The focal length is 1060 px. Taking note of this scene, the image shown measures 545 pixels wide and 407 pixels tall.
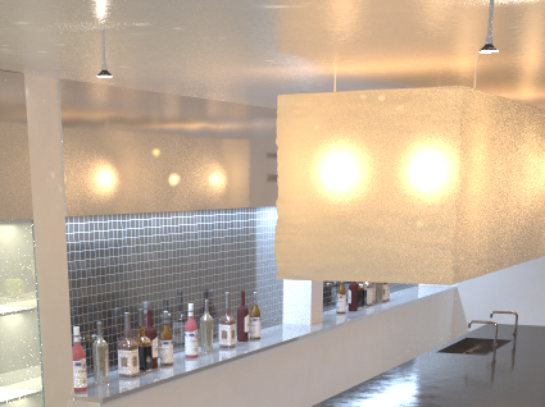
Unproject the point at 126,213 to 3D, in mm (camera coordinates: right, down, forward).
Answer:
(-417, 31, 3144)

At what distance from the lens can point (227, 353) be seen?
3.65 meters

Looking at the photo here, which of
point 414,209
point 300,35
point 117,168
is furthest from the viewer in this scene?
point 117,168

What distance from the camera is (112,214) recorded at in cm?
332

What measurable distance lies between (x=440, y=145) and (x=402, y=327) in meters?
2.89

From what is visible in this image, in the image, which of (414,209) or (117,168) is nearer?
(414,209)

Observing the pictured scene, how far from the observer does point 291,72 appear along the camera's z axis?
9.22 ft

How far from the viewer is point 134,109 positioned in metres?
3.20

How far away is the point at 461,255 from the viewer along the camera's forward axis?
2548 mm

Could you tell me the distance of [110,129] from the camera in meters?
3.08

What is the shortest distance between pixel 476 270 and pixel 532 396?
65cm

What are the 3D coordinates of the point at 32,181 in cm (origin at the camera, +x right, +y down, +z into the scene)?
(-60, -5, 276)

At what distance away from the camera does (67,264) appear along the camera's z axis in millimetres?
2879

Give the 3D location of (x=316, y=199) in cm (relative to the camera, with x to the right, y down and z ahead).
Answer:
(10, 0, 263)

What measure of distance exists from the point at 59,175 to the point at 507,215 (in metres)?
1.18

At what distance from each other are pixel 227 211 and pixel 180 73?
1.27 meters

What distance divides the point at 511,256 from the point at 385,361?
2135mm

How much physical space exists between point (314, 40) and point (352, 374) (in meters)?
2.67

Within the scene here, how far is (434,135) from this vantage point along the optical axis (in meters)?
2.51

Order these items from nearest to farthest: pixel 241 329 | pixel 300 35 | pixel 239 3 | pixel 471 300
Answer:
pixel 239 3 < pixel 300 35 < pixel 241 329 < pixel 471 300

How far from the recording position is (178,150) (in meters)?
3.43

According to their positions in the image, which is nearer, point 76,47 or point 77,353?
point 76,47

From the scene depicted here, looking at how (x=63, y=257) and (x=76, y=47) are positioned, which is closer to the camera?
(x=76, y=47)
